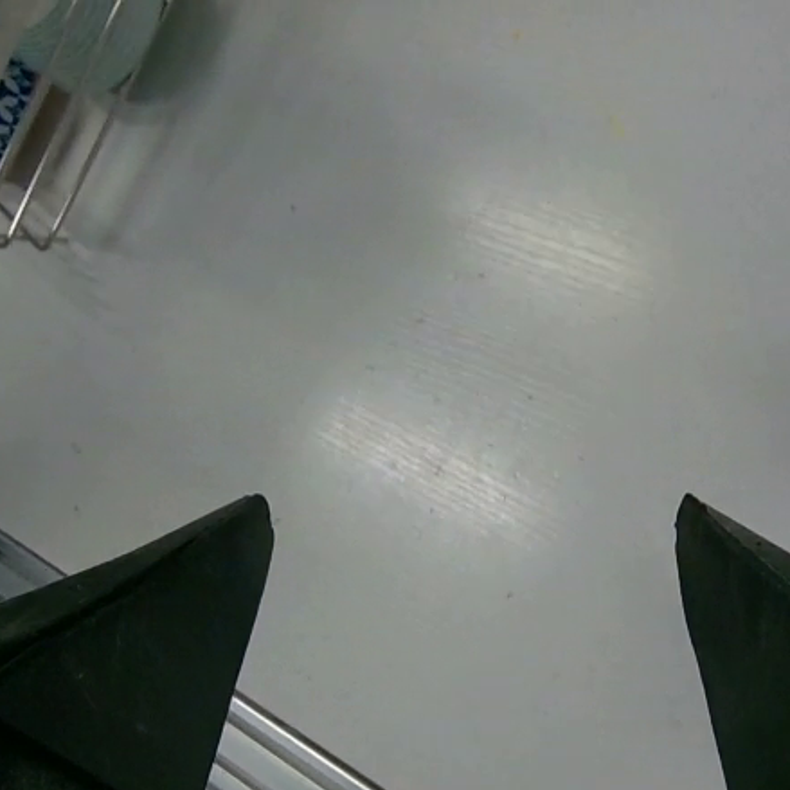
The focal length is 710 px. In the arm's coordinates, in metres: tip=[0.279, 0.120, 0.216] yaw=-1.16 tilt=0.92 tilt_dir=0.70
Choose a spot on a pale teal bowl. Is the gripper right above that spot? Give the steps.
Pale teal bowl: pixel (134, 45)
Going straight down, the gripper lands at: (640, 464)
Offset right in the image ~ -0.270 m
Offset up in the image ~ 0.230 m
Image right, in the arm's axes = (cos(yaw), sin(yaw)) = (cos(-1.16), sin(-1.16)) = (0.399, -0.917)
Image up, in the arm's axes = (-sin(yaw), cos(yaw)) = (0.917, 0.399)
Move = offset right * image right + offset up * image up = -0.270 * (0.399, -0.917) + 0.230 * (0.917, 0.399) = (0.103, 0.339) m
Target = tip + move = (0.279, 0.120) + (0.103, 0.339) = (0.382, 0.459) m
Length of the move = sqrt(0.103**2 + 0.339**2) = 0.354 m
Lined up (within 0.02 m)? 0.354 >= 0.02, so no
